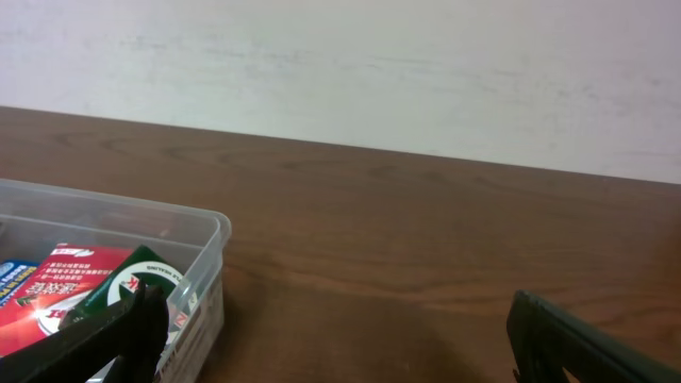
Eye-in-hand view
the container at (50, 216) offset from the gripper tips along pointing direction = 0.160 m
sideways move to the container = Left by 0.225 m
